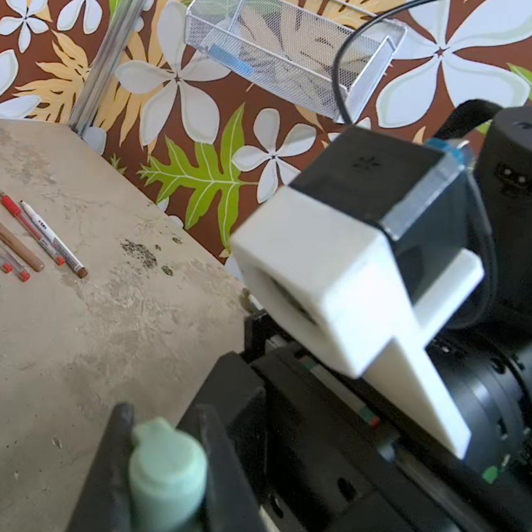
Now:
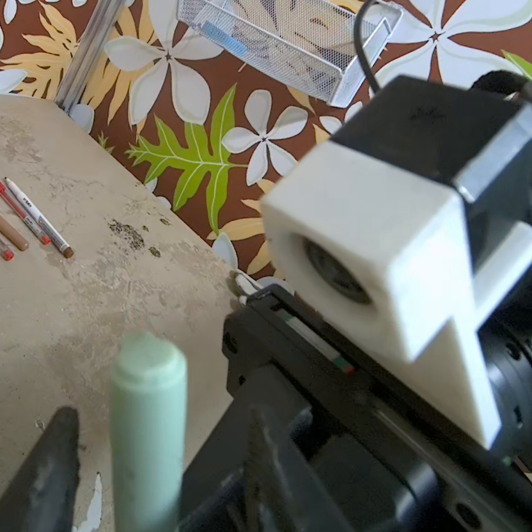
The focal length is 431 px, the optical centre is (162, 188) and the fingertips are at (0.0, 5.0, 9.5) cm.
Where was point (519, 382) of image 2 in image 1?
[503, 395]
